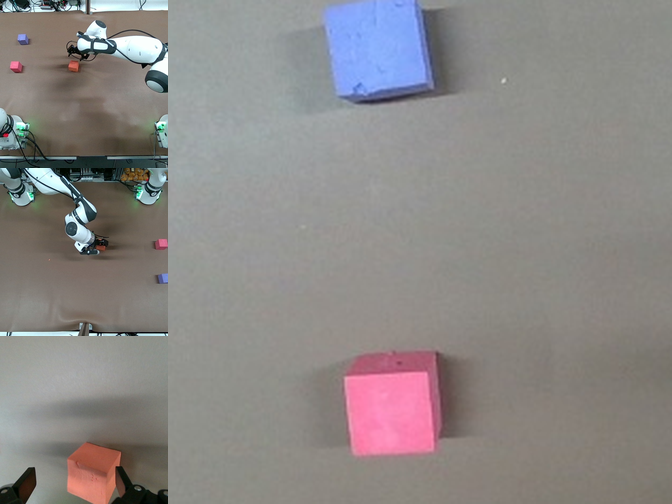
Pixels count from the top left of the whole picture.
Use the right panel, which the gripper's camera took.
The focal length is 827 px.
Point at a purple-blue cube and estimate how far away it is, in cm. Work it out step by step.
Position in the image: (377, 47)
Endpoints: (328, 56), (428, 40)
Apparent span = sqrt((428 - 328)^2 + (56 - 40)^2) = 101 px
Physical span ≈ 6.7 cm
Distance from the camera = focal length * physical span / apparent span = 827 * 6.7 / 101 = 54.9 cm
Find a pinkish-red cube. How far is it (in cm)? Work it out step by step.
Position in the image: (389, 402)
Endpoints: (390, 354), (395, 453)
Apparent span = sqrt((395 - 390)^2 + (453 - 354)^2) = 99 px
Physical span ≈ 7.1 cm
Distance from the camera = focal length * physical span / apparent span = 827 * 7.1 / 99 = 59.3 cm
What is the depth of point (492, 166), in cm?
60.3
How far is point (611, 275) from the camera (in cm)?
61.1
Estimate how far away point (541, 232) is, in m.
0.608
